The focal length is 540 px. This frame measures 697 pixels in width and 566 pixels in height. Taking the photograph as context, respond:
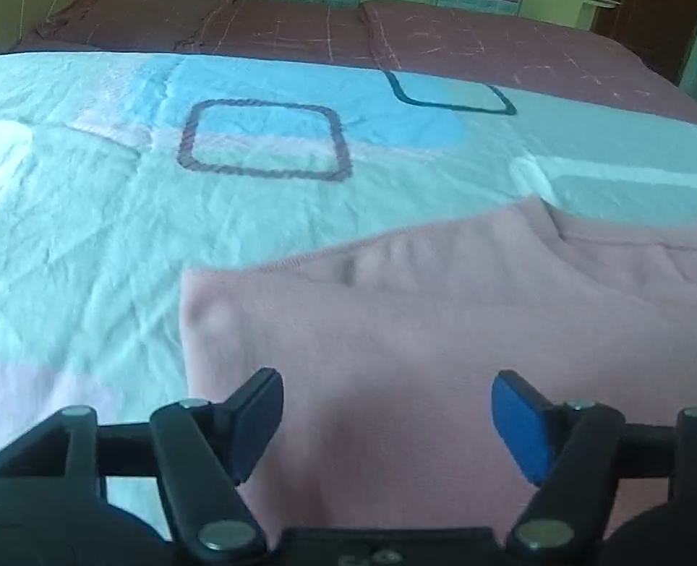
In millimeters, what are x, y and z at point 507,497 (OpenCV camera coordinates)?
(53, 74, 168)

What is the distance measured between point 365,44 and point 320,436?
1.379 metres

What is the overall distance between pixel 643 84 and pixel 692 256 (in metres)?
1.320

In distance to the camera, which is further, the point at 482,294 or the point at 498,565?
the point at 482,294

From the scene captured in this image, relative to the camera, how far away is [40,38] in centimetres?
106.5

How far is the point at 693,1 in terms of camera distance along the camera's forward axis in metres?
2.565

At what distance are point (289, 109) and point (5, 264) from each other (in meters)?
0.232

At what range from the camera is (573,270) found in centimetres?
27.2

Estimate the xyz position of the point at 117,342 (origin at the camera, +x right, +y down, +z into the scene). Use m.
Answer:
(-0.093, 0.024, 0.202)

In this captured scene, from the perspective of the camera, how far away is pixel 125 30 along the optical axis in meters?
1.210

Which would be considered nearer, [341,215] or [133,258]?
[133,258]

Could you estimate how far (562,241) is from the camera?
28.8 cm

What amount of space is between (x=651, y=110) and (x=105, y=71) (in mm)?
1239

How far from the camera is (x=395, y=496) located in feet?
0.541

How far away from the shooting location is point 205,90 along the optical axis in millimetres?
383

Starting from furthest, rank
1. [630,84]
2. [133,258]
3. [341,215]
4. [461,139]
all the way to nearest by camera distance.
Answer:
[630,84] > [461,139] > [341,215] > [133,258]

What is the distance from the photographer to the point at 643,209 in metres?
0.343

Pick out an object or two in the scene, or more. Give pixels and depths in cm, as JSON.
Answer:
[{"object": "light blue patterned bedsheet", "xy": [40, 211], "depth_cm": 25.0}]
